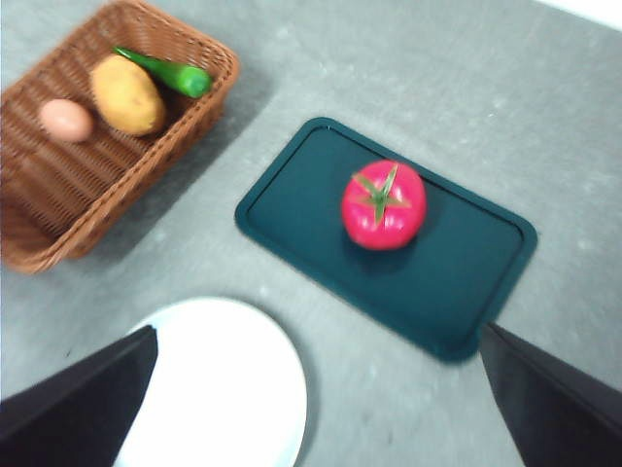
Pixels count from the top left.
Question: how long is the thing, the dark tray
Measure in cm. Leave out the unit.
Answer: 26.5

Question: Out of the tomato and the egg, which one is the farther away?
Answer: egg

